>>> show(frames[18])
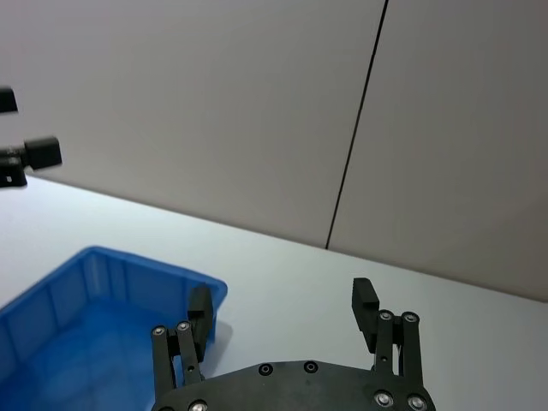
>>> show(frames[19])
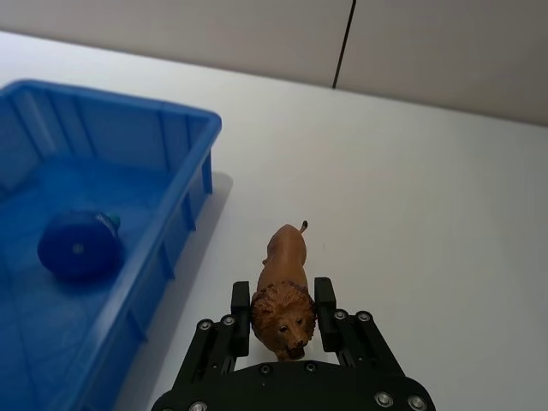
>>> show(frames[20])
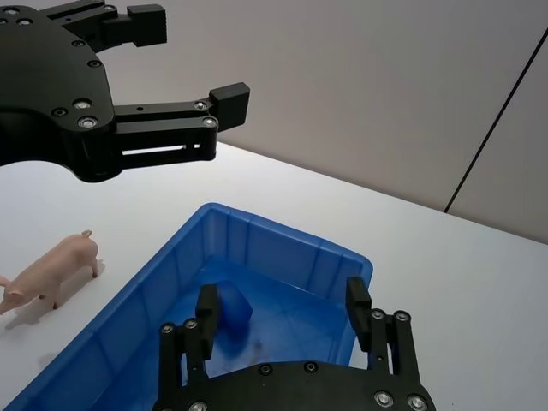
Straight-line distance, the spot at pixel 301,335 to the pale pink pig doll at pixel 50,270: 24 centimetres.
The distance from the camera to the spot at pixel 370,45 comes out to 43 centimetres.
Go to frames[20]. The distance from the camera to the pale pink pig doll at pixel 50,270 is 30 centimetres.
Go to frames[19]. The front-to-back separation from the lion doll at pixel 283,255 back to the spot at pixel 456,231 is 14 centimetres.
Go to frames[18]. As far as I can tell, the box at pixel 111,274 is 40 centimetres from the camera.
